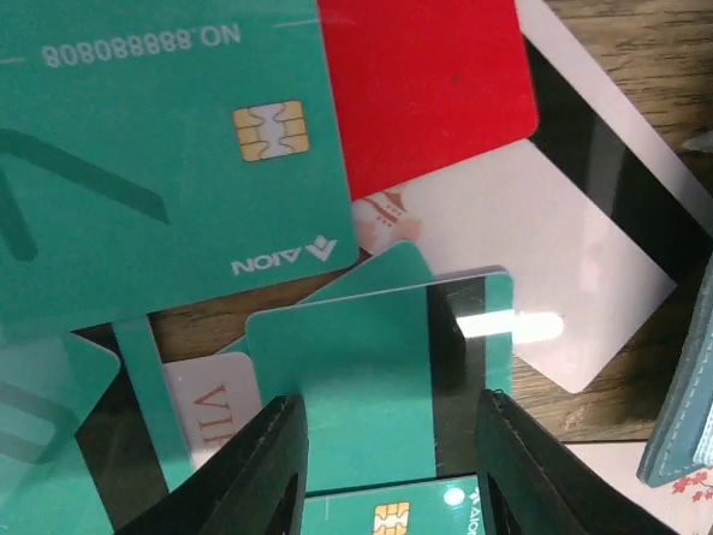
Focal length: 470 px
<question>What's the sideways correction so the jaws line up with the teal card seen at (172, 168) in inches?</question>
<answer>Roughly 1.4 inches left for the teal card seen at (172, 168).</answer>
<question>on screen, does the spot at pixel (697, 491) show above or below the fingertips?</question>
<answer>In the photo, the spot at pixel (697, 491) is below the fingertips.</answer>
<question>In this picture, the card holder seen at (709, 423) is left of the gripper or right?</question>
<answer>Right for the card holder seen at (709, 423).</answer>
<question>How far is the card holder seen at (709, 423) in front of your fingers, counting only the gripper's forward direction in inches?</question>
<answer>About 0.3 inches along the axis.</answer>
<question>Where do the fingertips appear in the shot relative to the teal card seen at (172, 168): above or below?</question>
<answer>In the shot, the fingertips are below the teal card seen at (172, 168).</answer>
